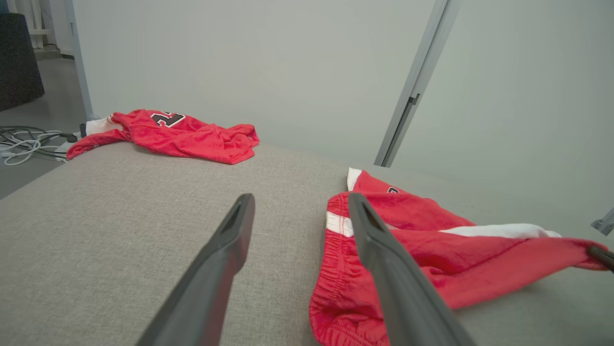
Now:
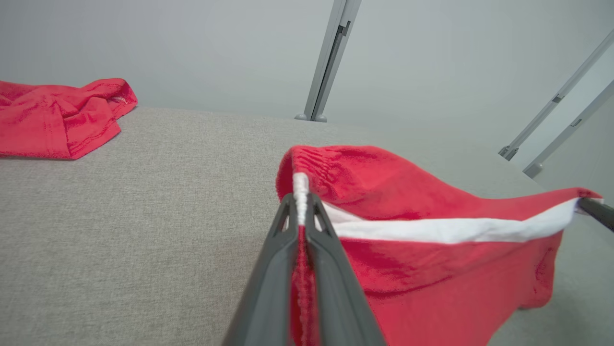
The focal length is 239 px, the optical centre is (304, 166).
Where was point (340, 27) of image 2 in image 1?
[411, 98]
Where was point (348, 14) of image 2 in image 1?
[418, 88]
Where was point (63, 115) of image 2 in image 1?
[224, 140]
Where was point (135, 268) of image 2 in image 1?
[270, 221]
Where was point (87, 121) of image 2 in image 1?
[235, 146]
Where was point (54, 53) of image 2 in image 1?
[204, 108]
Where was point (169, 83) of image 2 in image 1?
[272, 134]
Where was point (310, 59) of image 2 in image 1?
[383, 122]
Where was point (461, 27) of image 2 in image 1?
[529, 97]
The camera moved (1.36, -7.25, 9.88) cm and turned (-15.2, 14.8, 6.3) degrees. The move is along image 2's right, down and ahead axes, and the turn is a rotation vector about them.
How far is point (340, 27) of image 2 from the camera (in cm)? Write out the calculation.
Match in image 1: (411, 98)
Lens distortion: small
Without the rotation = (411, 98) rotated by (15.2, -14.8, -6.3) degrees = (340, 22)
Disparity in y = 22 - 27 = -5 px, too small to triangulate
Estimated depth ≈ 58.9 cm
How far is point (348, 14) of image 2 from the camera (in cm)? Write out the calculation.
Match in image 1: (418, 88)
Lens distortion: small
Without the rotation = (418, 88) rotated by (15.2, -14.8, -6.3) degrees = (346, 10)
Disparity in y = 10 - 14 = -4 px, too small to triangulate
Estimated depth ≈ 57.2 cm
